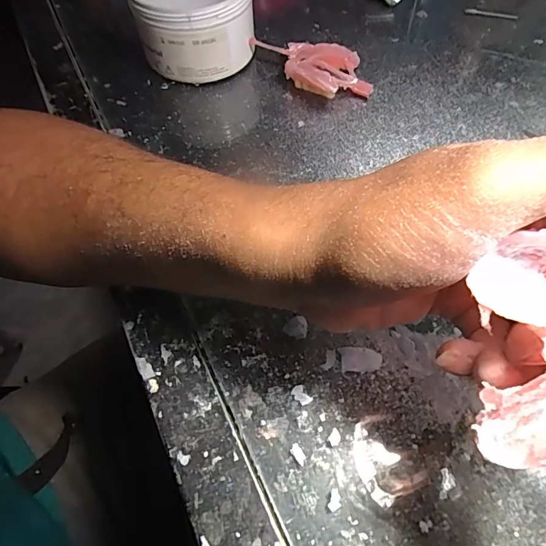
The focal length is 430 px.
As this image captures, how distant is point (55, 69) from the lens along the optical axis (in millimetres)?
359

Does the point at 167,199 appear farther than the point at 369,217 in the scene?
Yes

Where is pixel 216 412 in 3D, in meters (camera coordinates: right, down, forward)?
(-0.027, 0.069, 0.220)

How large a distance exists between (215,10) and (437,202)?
254 millimetres

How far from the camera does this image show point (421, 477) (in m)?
0.200

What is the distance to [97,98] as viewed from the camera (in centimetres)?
34.3

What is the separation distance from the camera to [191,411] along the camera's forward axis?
221mm

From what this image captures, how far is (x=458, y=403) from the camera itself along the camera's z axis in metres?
0.213

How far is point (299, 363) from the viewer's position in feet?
0.744

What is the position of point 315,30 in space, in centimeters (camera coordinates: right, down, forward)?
(3.8, -21.5, 36.8)

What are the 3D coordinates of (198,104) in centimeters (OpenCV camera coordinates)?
(-5.7, -13.0, 32.7)

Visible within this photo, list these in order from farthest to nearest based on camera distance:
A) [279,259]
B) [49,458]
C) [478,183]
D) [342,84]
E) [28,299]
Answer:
[28,299], [49,458], [342,84], [279,259], [478,183]

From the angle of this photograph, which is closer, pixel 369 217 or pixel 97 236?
pixel 369 217

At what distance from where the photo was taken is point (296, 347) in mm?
231

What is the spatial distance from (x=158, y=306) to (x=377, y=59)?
0.884ft

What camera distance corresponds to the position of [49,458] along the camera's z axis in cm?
38.7

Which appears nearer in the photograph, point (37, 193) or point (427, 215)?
point (427, 215)

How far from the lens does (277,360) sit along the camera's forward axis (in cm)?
22.8

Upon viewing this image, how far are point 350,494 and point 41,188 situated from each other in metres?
0.197

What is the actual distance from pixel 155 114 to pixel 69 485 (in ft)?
1.113

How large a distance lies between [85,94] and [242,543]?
328 millimetres

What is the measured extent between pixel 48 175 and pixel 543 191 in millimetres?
199

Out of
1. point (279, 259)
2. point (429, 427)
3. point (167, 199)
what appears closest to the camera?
point (279, 259)
